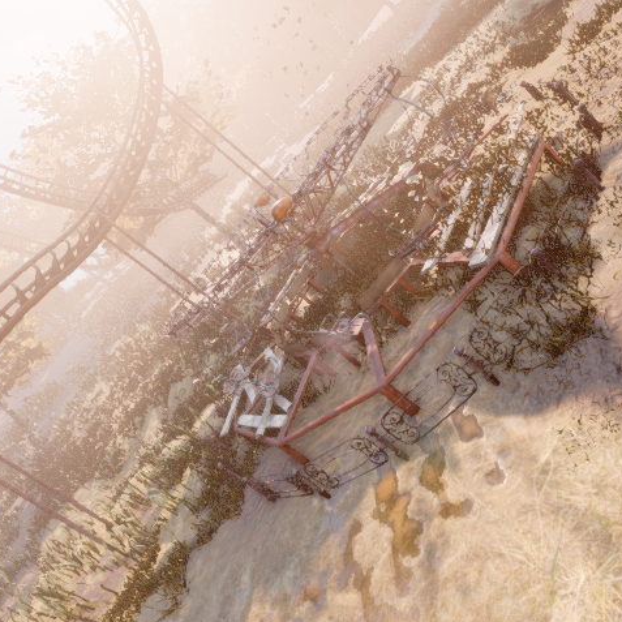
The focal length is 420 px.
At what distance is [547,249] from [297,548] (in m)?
7.01

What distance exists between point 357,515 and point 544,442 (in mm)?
3480

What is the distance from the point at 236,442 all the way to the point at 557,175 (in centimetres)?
1140

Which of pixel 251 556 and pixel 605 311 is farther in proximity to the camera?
pixel 251 556

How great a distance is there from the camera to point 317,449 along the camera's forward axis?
1023 centimetres

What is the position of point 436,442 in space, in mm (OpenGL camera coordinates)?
(2034, -2137, -7448)

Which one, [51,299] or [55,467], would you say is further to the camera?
[51,299]

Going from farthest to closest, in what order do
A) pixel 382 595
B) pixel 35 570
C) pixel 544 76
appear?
1. pixel 35 570
2. pixel 544 76
3. pixel 382 595

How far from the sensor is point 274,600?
808 cm

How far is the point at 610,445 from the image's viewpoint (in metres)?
5.13

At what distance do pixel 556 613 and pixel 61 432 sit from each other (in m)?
40.0

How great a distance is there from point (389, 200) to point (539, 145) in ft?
22.6

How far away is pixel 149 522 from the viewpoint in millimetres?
16092

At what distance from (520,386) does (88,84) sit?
30.0 meters

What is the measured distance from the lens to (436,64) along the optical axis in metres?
23.6

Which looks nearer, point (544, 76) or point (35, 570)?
point (544, 76)

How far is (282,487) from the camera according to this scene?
33.6ft

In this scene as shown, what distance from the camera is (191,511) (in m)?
14.2

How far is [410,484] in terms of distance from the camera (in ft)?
24.1

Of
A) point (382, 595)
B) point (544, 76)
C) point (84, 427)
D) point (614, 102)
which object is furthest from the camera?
point (84, 427)

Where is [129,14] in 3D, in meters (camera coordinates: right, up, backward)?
(-9.08, 14.84, -18.73)

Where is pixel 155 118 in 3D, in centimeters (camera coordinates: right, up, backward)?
(-829, 1031, -2058)

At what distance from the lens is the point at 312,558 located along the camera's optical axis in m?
8.03
